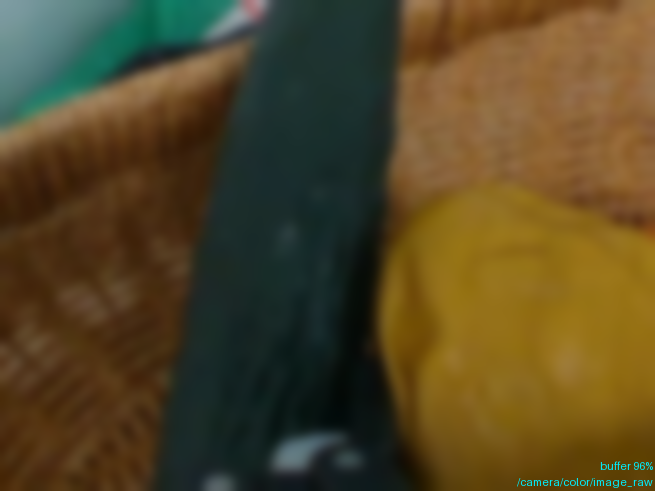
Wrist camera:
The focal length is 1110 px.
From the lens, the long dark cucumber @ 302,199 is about 20.3 centimeters away.
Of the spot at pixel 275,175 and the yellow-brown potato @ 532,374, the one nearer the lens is the yellow-brown potato @ 532,374.
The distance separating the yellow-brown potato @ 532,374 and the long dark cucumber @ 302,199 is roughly 6.1 centimeters.
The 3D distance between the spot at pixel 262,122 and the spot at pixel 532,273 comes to 6.5 centimeters.
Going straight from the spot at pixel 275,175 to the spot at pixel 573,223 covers 5.6 centimeters.
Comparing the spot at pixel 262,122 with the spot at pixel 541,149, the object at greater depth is the spot at pixel 541,149.
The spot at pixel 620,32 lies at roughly 26.5 centimeters from the camera.
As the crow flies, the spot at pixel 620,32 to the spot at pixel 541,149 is 3.6 centimeters.
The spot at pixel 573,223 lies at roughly 18.2 centimeters from the camera.
